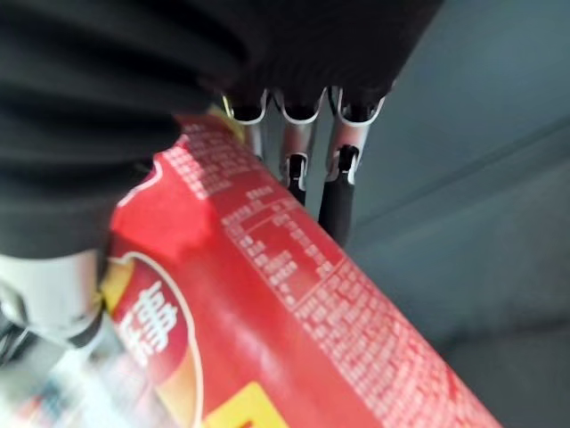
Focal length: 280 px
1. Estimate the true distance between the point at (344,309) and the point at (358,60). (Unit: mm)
Approximately 62 millimetres.
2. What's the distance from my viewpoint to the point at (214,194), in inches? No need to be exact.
Roughly 3 inches.
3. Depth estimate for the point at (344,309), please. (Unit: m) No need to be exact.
0.07 metres.
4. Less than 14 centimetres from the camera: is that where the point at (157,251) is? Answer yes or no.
yes
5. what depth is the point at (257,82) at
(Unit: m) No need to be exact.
Approximately 0.07 metres.
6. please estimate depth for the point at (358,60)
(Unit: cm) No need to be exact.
It's roughly 7 centimetres from the lens.
